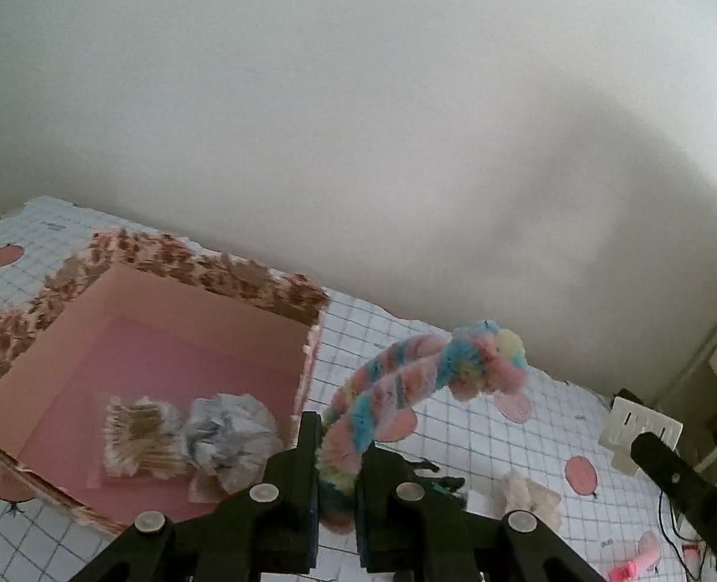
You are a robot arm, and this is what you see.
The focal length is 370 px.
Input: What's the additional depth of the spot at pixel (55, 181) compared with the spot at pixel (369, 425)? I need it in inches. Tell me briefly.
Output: About 18.9 inches further away.
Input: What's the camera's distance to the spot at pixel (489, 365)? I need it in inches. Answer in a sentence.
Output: It's 3.3 inches away.
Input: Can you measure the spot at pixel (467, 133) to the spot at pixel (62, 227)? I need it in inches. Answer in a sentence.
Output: It comes to 24.9 inches.
